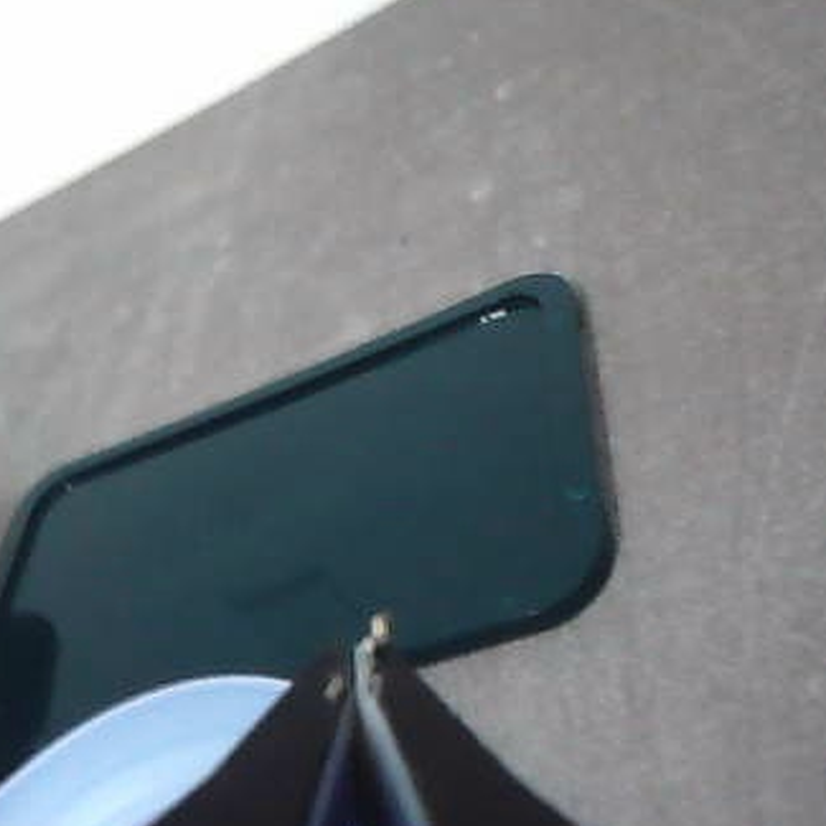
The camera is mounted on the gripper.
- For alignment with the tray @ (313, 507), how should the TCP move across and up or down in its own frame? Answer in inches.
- Left 0.6 in; down 3.7 in
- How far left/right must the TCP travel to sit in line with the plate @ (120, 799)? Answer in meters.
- Left 0.073 m
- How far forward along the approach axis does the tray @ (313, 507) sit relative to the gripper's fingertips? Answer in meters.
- 0.271 m
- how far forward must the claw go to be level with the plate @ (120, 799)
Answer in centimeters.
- 18.7 cm
